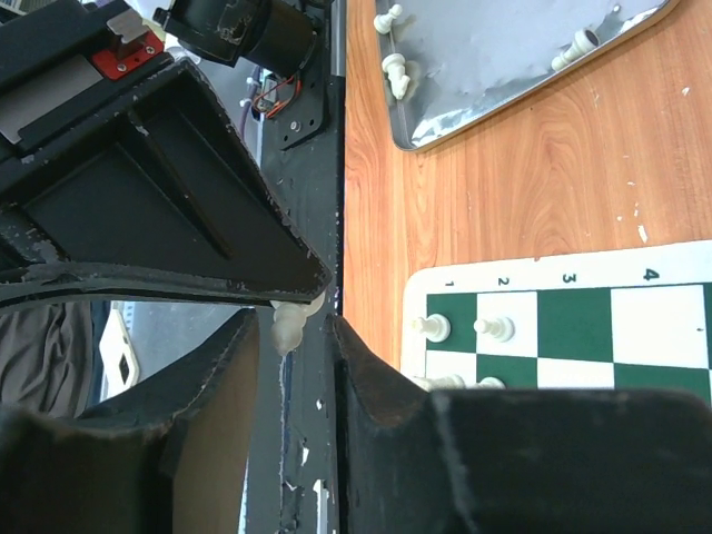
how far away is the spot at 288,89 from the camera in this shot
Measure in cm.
Depth: 48.3 centimeters.
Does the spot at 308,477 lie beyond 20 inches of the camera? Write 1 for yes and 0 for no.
0
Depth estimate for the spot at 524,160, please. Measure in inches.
Roughly 11.6 inches.
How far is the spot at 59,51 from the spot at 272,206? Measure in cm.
Approximately 6.9 centimeters.
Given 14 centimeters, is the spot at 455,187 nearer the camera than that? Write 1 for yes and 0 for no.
0
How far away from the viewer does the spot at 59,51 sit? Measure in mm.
The spot at 59,51 sits about 102 millimeters away.
